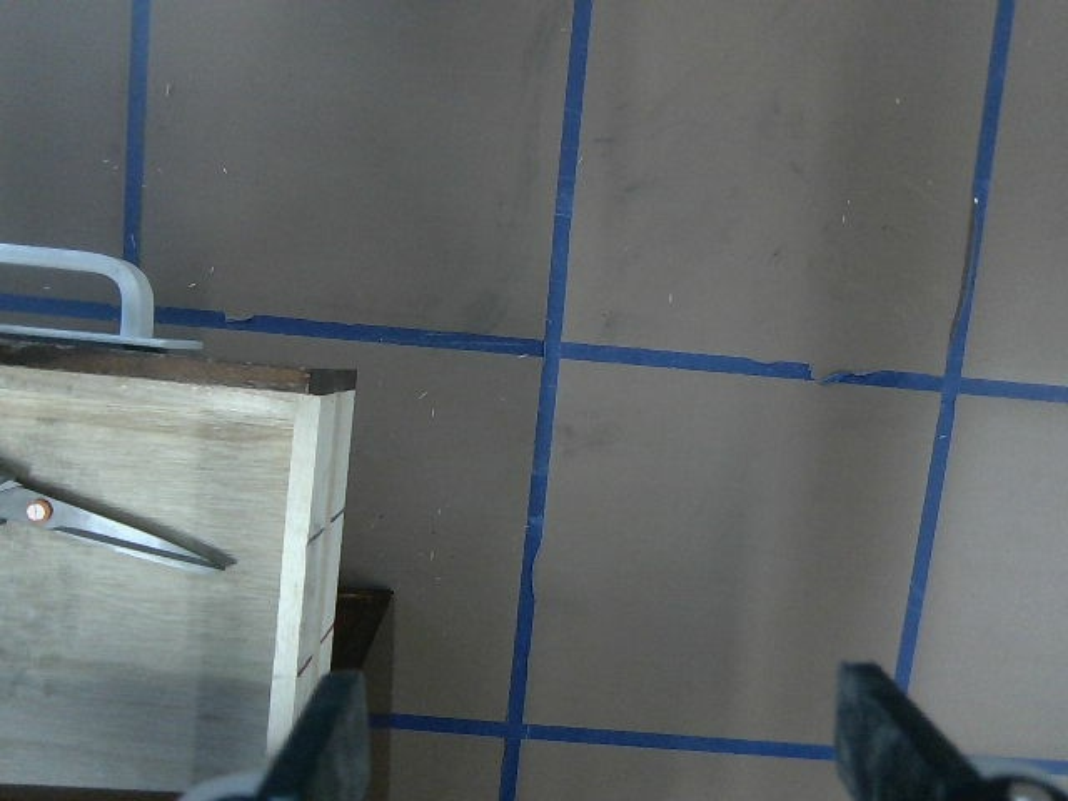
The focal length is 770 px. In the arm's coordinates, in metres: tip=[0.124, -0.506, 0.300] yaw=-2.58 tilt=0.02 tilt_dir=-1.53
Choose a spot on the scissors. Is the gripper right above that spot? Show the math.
Scissors: at (24, 504)
Spot straight below the gripper: (554, 460)
Error right in the image: about -0.235 m
Error up in the image: about 0.004 m
Image right, in the arm's axes = (cos(yaw), sin(yaw)) = (cos(-2.58), sin(-2.58)) = (-0.846, -0.533)
Image up, in the arm's axes = (-sin(yaw), cos(yaw)) = (0.533, -0.846)
Move = error right * image right + error up * image up = -0.235 * (-0.846, -0.533) + 0.004 * (0.533, -0.846) = (0.201, 0.122) m
Target = tip + move = (0.124, -0.506) + (0.201, 0.122) = (0.325, -0.384) m
Length of the move = sqrt(0.201^2 + 0.122^2) = 0.235 m
Lined up (within 0.02 m)? 0.235 >= 0.02, so no
